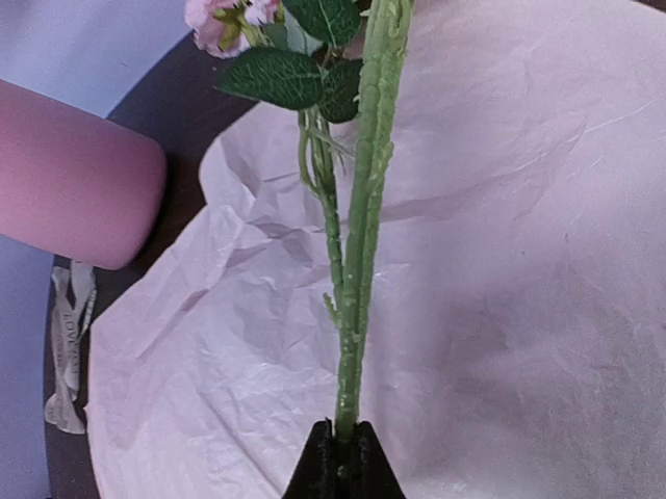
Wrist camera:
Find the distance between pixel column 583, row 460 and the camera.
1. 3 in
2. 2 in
1
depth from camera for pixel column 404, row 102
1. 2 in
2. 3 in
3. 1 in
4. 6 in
4
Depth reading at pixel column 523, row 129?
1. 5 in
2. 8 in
1
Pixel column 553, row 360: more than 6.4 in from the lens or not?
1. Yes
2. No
2
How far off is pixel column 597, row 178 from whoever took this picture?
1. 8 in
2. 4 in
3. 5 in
2
